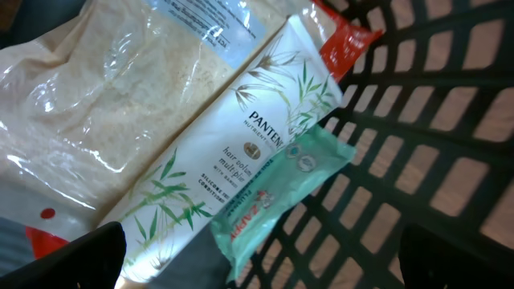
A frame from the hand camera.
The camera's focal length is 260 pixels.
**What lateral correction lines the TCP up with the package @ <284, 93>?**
right by 0.018 m

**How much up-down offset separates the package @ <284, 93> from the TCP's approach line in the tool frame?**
up by 0.027 m

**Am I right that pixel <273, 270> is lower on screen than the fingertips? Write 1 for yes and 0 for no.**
1

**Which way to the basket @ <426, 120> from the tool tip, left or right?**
right

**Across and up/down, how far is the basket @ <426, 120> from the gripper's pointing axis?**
right by 0.093 m, then up by 0.022 m

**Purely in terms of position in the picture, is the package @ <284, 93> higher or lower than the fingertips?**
higher

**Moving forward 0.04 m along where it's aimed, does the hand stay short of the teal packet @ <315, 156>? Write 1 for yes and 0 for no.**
1

